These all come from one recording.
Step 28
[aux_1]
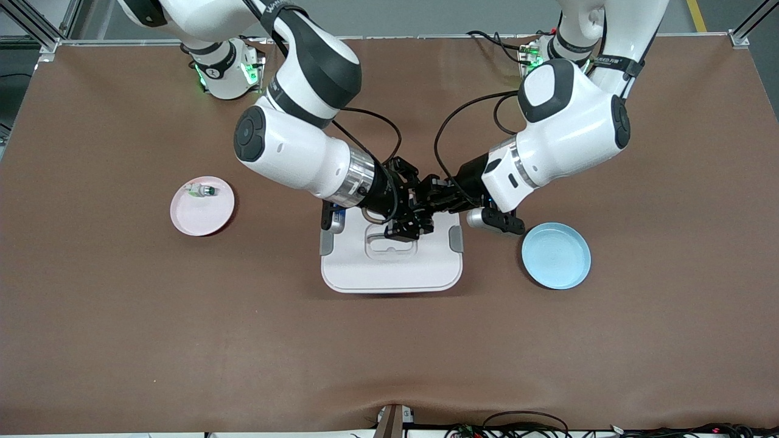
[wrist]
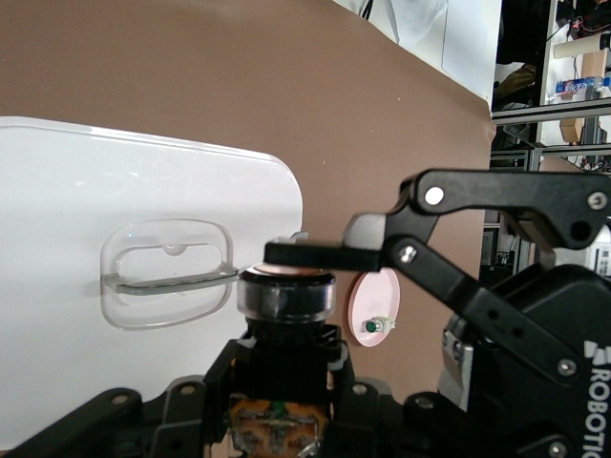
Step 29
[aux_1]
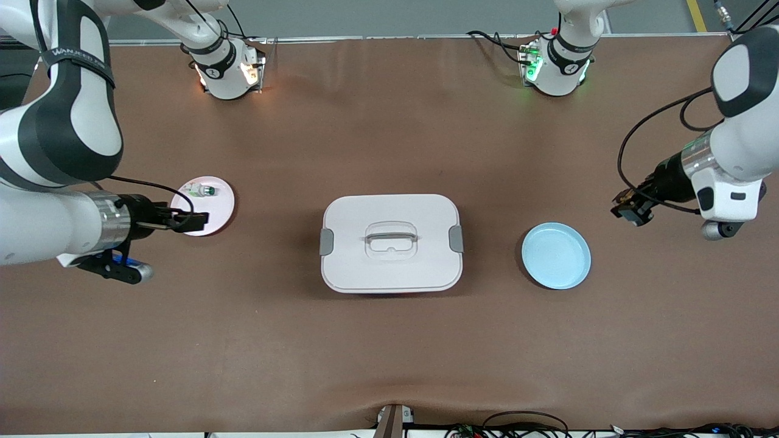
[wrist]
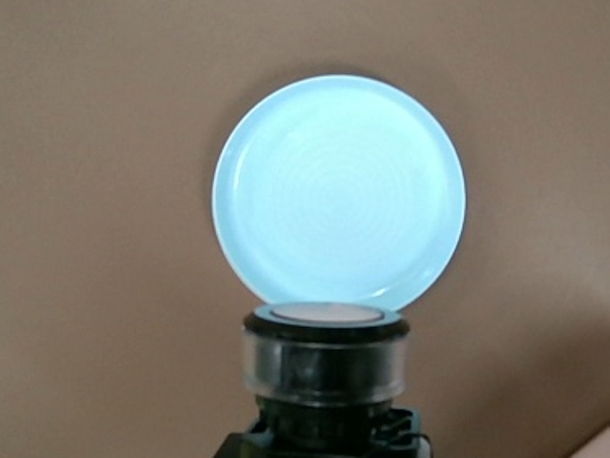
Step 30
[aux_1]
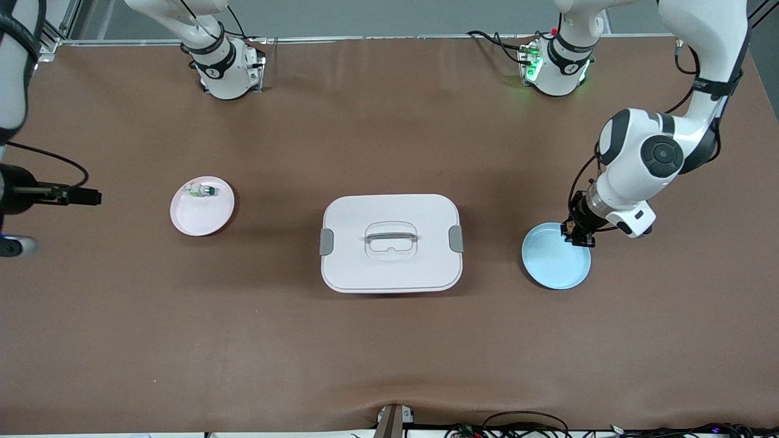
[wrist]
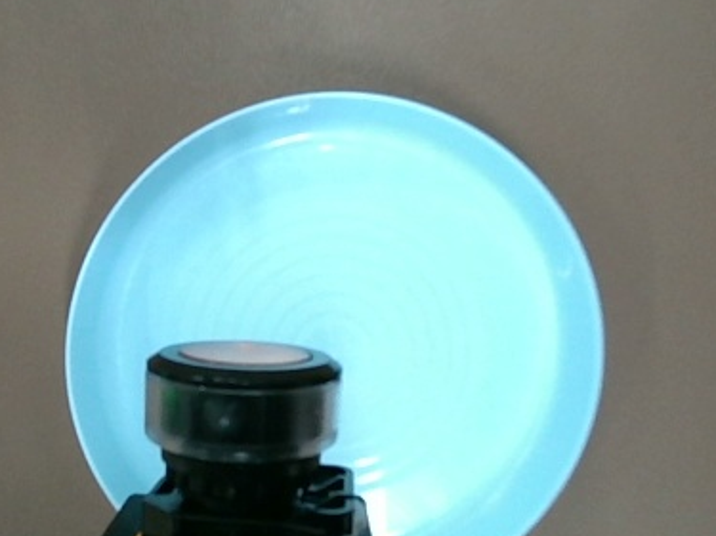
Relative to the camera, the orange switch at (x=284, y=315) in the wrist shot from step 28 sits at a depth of 0.12 meters.
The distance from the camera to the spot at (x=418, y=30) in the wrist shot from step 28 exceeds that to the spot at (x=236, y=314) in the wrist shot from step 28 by 0.44 meters.
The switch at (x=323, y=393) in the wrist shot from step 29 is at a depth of 0.12 meters.
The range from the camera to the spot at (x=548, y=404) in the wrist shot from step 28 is 0.11 meters.
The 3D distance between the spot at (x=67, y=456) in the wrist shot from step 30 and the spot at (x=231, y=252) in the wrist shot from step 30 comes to 0.10 meters.
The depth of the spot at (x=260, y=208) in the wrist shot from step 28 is 0.39 meters.
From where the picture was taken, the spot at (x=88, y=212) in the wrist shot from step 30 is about 0.26 meters away.
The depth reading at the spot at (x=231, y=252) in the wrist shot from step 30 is 0.26 meters.
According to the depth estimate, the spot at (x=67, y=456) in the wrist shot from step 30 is 0.27 meters from the camera.
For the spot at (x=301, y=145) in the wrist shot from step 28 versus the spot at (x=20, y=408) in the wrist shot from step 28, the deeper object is the spot at (x=301, y=145) in the wrist shot from step 28.
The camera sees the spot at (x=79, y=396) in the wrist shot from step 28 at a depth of 0.29 meters.
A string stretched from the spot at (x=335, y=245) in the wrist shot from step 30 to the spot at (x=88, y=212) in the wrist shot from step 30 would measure 0.09 meters.
